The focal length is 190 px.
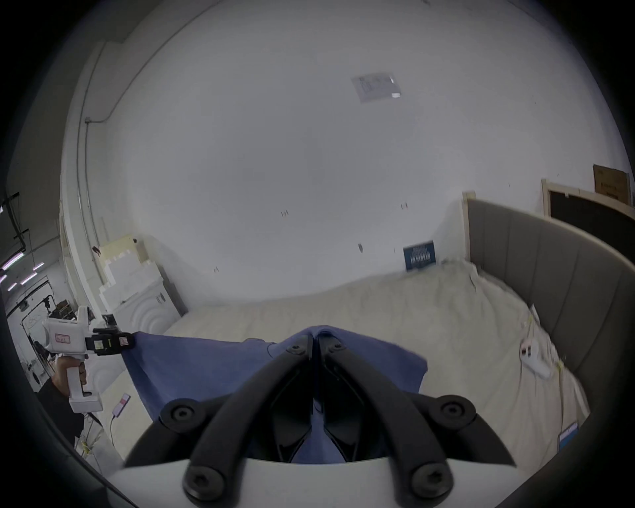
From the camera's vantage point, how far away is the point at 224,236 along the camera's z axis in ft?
3.55

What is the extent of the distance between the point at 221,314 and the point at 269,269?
1.484 feet

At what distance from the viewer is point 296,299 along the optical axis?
1028 millimetres

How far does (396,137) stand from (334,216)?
0.51m

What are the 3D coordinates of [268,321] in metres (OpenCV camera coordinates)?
(-0.251, 0.336, 0.887)

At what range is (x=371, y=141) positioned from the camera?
773mm

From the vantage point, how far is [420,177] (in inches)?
31.05

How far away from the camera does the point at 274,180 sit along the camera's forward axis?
0.91 meters

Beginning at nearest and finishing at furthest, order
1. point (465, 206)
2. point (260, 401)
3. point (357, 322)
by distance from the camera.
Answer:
point (260, 401)
point (357, 322)
point (465, 206)

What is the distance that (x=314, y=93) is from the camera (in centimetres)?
71.7

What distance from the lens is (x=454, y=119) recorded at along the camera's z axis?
631 mm

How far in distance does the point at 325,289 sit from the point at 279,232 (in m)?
0.41

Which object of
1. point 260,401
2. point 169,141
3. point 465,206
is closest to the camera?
point 260,401

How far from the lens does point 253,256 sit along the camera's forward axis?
3.571ft

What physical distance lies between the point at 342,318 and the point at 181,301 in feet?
5.03

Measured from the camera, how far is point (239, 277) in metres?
1.16

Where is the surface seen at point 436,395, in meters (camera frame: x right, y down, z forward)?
(0.282, 0.335, 0.303)

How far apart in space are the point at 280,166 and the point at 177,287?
1.39 meters

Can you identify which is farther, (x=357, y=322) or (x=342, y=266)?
(x=342, y=266)

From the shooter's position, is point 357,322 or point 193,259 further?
point 193,259

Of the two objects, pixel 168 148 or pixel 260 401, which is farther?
pixel 168 148

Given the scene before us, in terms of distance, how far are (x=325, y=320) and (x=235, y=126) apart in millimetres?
1112

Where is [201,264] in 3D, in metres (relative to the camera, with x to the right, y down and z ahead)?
(-0.844, 0.069, 1.196)
